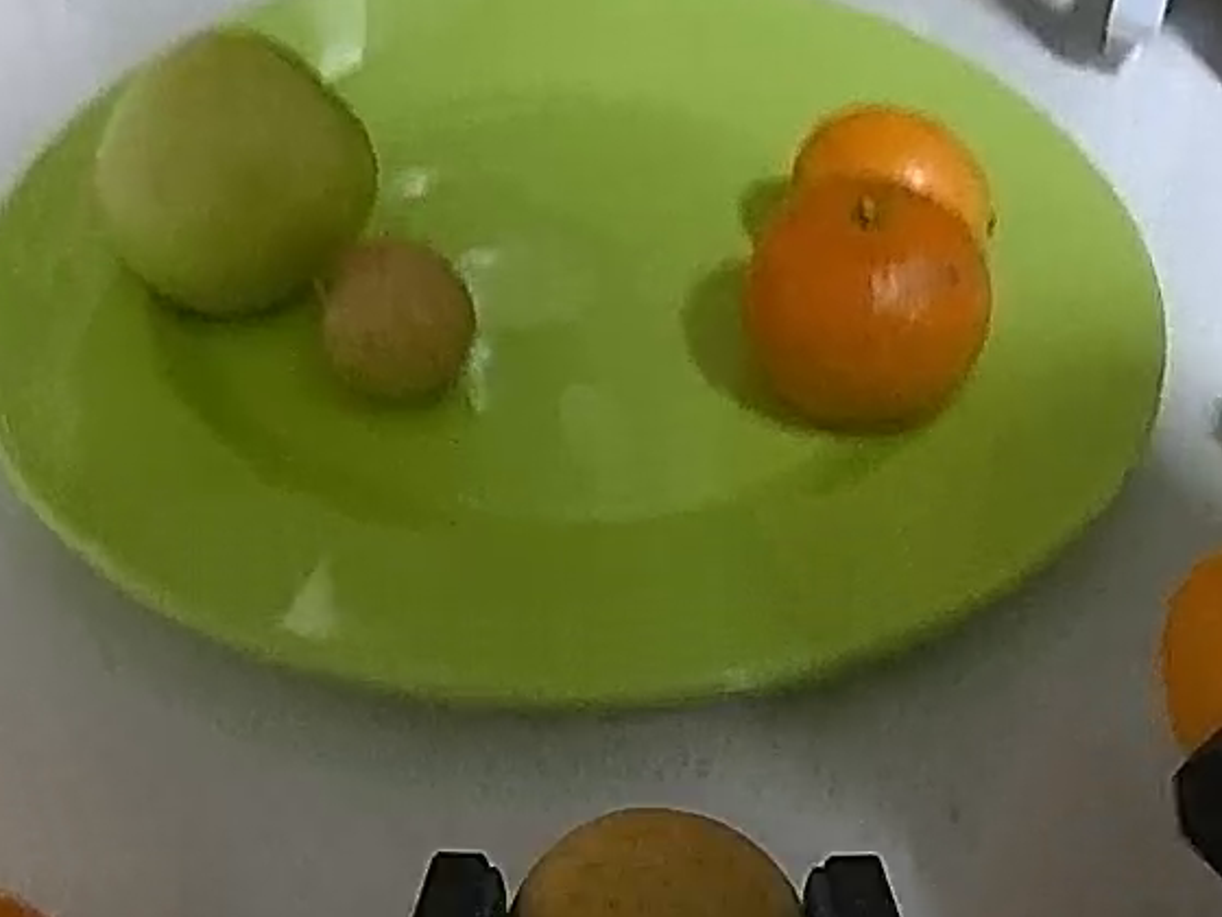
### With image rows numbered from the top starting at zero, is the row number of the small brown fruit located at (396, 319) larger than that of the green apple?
yes

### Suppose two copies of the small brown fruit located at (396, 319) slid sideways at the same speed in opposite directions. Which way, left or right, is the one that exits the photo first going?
left

